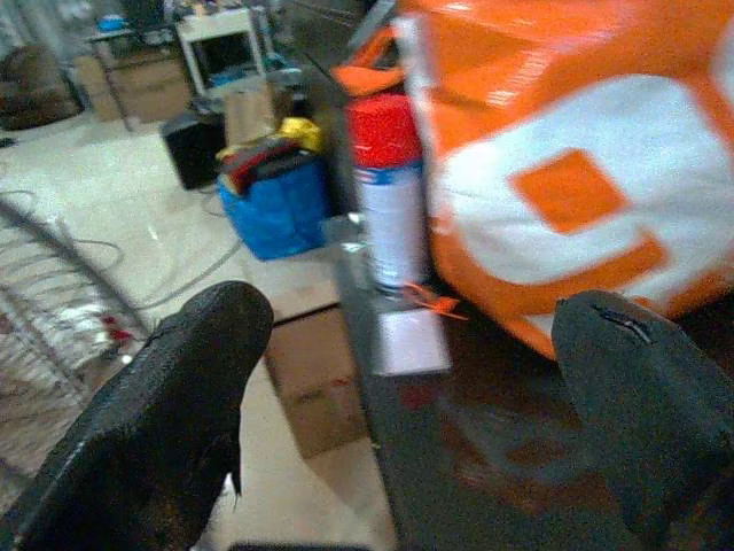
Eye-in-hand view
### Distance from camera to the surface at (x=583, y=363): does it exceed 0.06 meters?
yes

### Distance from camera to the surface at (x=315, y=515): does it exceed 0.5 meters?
yes

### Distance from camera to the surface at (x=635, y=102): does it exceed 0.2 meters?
yes

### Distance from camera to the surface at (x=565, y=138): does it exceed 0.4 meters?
no

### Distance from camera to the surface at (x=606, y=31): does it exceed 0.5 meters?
no

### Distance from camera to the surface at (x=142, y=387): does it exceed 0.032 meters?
yes

